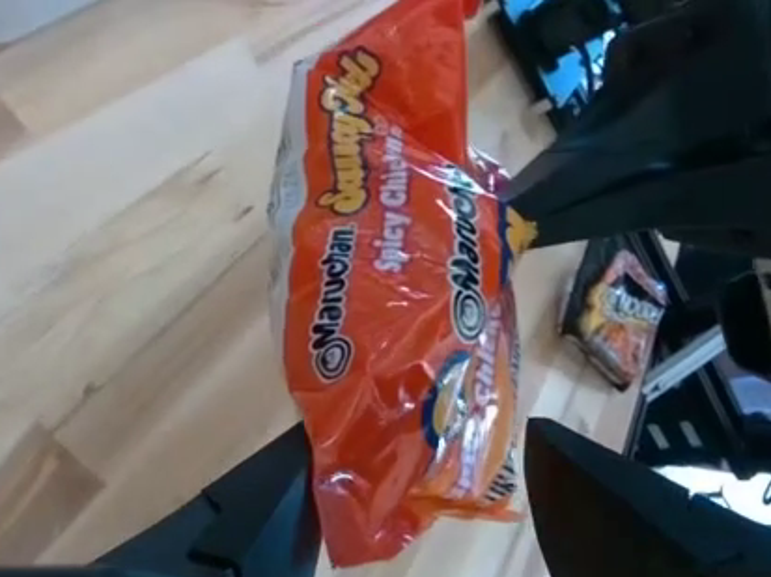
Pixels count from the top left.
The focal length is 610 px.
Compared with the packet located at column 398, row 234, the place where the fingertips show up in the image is lower.
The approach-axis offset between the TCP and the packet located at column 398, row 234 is 0.021 m.
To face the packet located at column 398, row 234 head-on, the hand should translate 0.004 m to the left and 0.035 m up.
